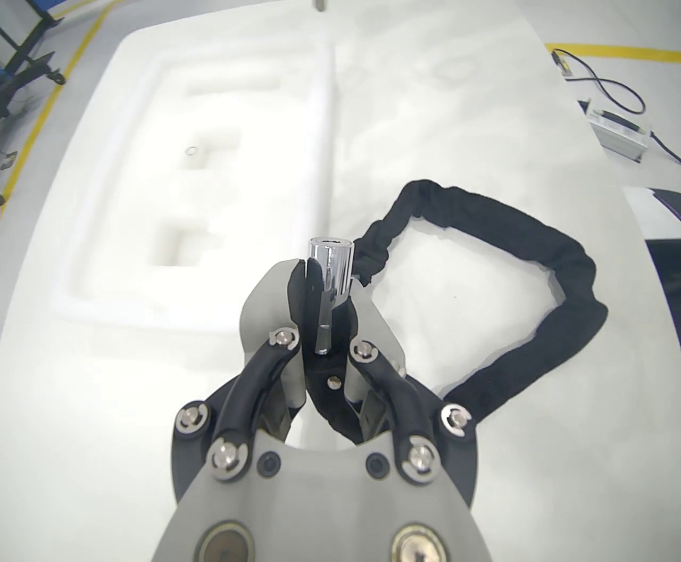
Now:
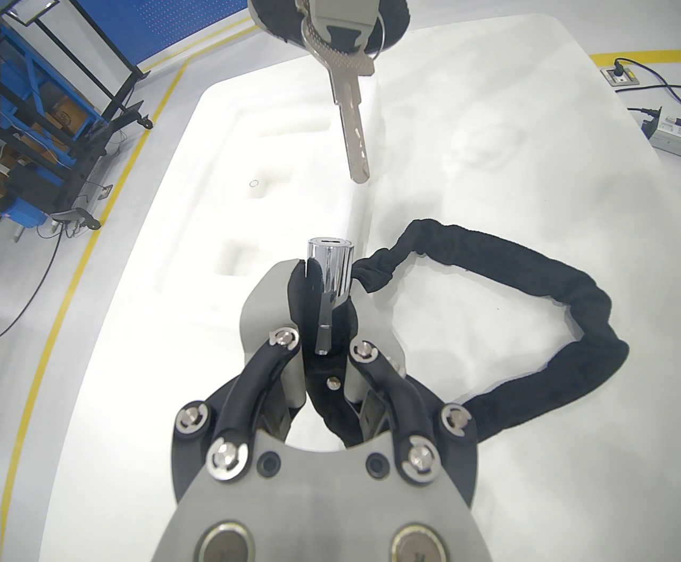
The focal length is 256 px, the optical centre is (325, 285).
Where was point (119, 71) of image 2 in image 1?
[26, 17]
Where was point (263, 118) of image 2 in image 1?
[199, 71]
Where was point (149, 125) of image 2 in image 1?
[60, 81]
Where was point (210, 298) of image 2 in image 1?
[146, 293]
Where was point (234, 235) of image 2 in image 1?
[171, 215]
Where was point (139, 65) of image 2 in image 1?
[51, 10]
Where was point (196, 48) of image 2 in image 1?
out of view
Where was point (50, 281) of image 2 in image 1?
out of view
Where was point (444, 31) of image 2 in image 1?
out of view
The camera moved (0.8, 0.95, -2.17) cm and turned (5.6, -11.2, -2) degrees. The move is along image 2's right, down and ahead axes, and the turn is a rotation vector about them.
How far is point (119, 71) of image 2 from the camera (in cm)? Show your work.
Match in image 1: (26, 17)
Lens distortion: too large to triangulate
Depth by eye ≈ 241.7 cm
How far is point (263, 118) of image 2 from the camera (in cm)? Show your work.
Match in image 1: (199, 71)
Lens distortion: too large to triangulate
Depth by eye ≈ 32.1 cm
